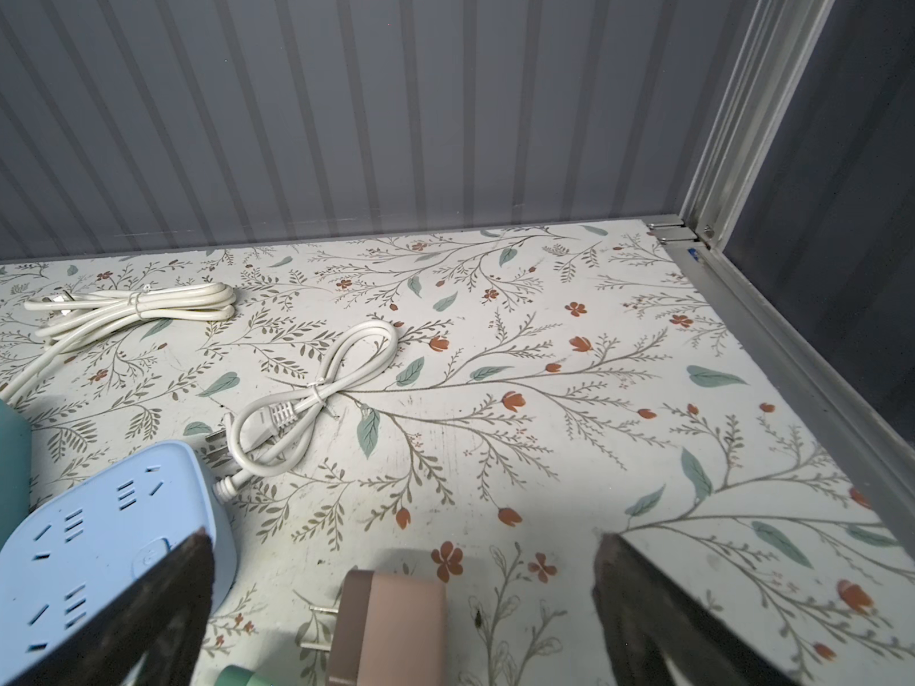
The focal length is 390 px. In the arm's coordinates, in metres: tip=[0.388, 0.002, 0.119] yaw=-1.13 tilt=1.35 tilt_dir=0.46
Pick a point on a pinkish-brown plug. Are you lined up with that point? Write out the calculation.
Pinkish-brown plug: pixel (389, 630)
Going straight down, the gripper lands at: (419, 654)
Gap right in the picture ~ -0.011 m
Gap up in the picture ~ 0.007 m
Picture right, in the arm's axes = (cos(yaw), sin(yaw)) = (cos(-1.13), sin(-1.13)) = (0.427, -0.904)
Picture up, in the arm's axes = (-sin(yaw), cos(yaw)) = (0.904, 0.427)
Move = gap right * picture right + gap up * picture up = -0.011 * (0.427, -0.904) + 0.007 * (0.904, 0.427) = (0.002, 0.013) m
Target = tip + move = (0.388, 0.002) + (0.002, 0.013) = (0.390, 0.015) m
Distance to move = sqrt(0.002**2 + 0.013**2) = 0.013 m
Lined up (within 0.02 m)? 0.013 < 0.02, so yes
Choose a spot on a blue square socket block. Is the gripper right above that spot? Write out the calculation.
Blue square socket block: pixel (107, 546)
Going straight down, the gripper lands at: (419, 654)
Gap right in the picture ~ -0.150 m
Gap up in the picture ~ 0.044 m
Picture right, in the arm's axes = (cos(yaw), sin(yaw)) = (cos(-1.13), sin(-1.13)) = (0.427, -0.904)
Picture up, in the arm's axes = (-sin(yaw), cos(yaw)) = (0.904, 0.427)
Move = gap right * picture right + gap up * picture up = -0.150 * (0.427, -0.904) + 0.044 * (0.904, 0.427) = (-0.024, 0.154) m
Target = tip + move = (0.388, 0.002) + (-0.024, 0.154) = (0.364, 0.156) m
Distance to move = sqrt((-0.024)**2 + 0.154**2) = 0.156 m
Lined up (within 0.02 m)? 0.156 >= 0.02, so no
